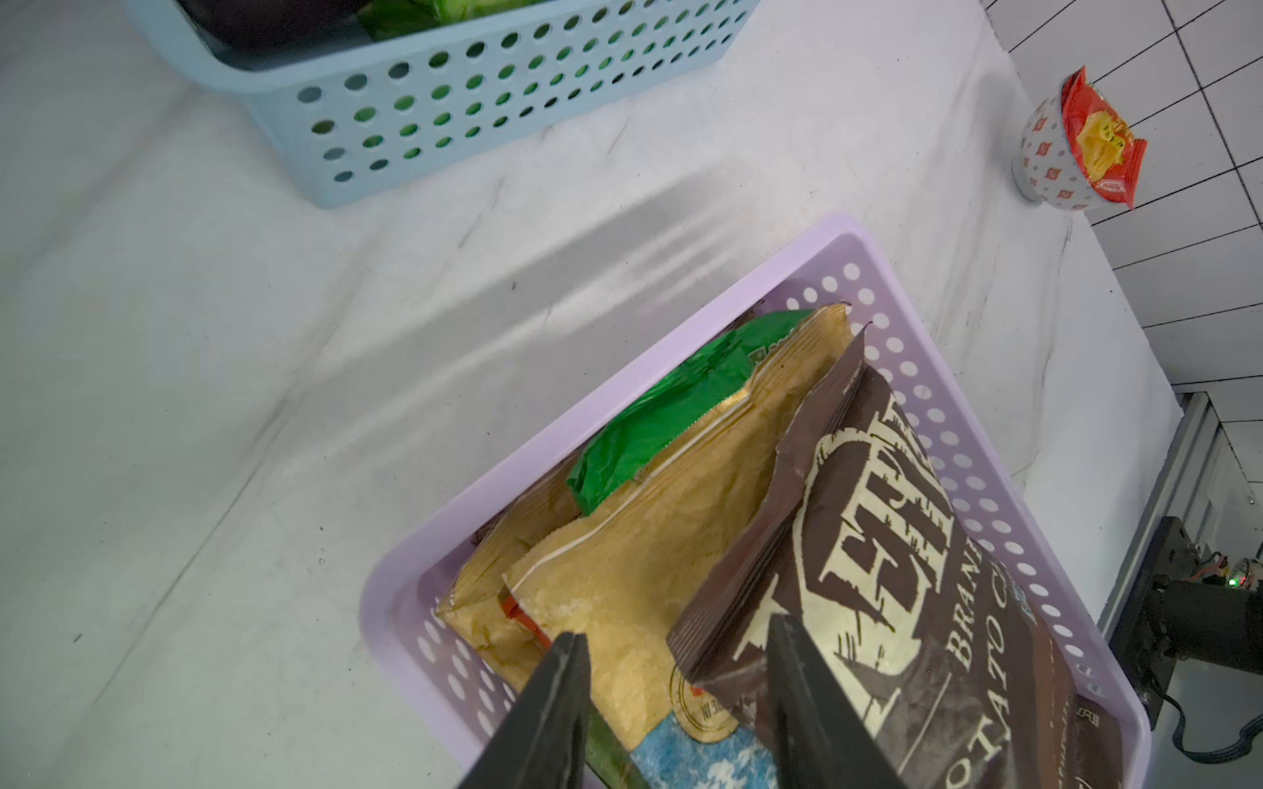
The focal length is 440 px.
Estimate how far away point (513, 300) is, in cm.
22.6
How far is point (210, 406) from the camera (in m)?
0.172
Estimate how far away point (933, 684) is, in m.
0.144
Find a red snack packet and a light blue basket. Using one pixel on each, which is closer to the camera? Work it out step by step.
Red snack packet: at (1107, 152), depth ~ 40.5 cm
Light blue basket: at (370, 113), depth ~ 16.3 cm
Comparison: 16.3 < 40.5
Closer: light blue basket
